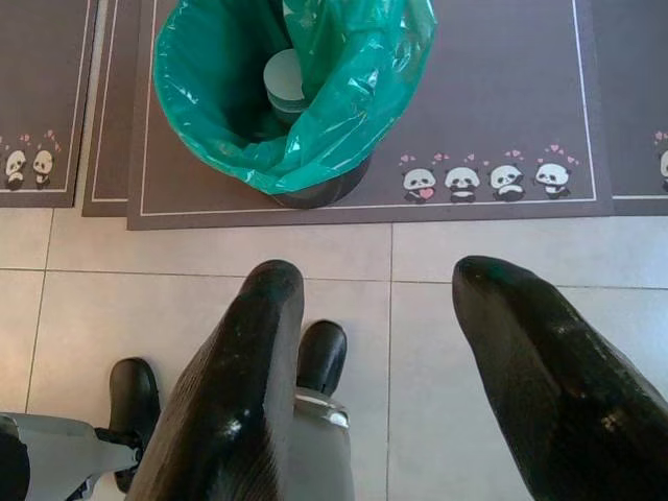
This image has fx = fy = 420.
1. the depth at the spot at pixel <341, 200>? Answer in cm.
About 64.2 centimetres
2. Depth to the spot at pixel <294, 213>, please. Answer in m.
About 0.648 metres
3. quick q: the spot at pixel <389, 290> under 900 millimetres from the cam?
Yes
